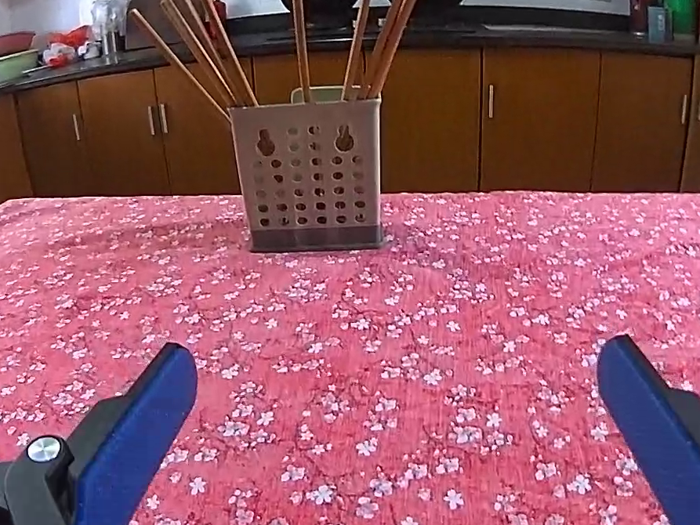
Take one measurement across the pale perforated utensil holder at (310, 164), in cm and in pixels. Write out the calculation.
Real size ≈ 12.9 cm
Opposite edges: (239, 180), (379, 173)
Apparent size = √((379 − 239)² + (180 − 173)²) = 140 px
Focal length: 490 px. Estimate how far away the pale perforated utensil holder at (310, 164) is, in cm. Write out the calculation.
Depth = focal length × real size / apparent size = 490 × 12.9 / 140 = 45.1 cm
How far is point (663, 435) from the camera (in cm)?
7.5
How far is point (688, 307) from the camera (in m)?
0.339
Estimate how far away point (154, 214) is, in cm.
53.6
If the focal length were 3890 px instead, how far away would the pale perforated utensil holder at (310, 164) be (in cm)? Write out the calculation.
Depth = focal length × real size / apparent size = 3890 × 12.9 / 140 = 358.4 cm
